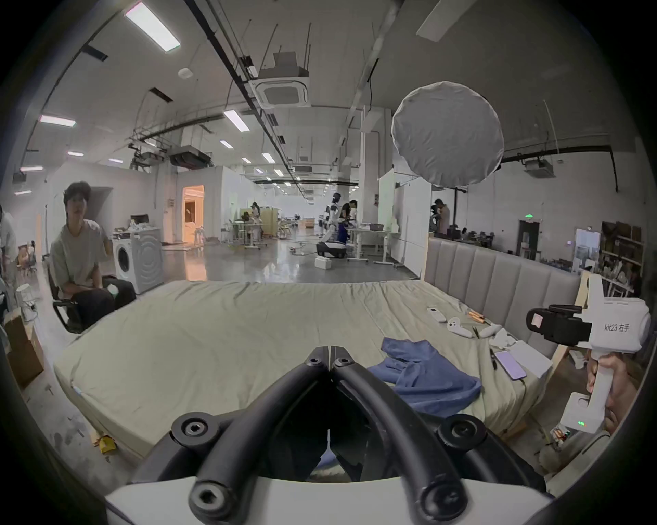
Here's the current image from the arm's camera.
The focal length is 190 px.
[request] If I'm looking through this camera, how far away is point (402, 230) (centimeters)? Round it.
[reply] 388 centimeters
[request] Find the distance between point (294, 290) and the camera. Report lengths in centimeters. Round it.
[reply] 116 centimeters
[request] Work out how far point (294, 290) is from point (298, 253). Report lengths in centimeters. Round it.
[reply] 374 centimeters
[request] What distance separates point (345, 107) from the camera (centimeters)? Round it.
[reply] 490 centimeters
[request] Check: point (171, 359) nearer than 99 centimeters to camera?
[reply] yes
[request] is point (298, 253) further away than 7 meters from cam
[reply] no
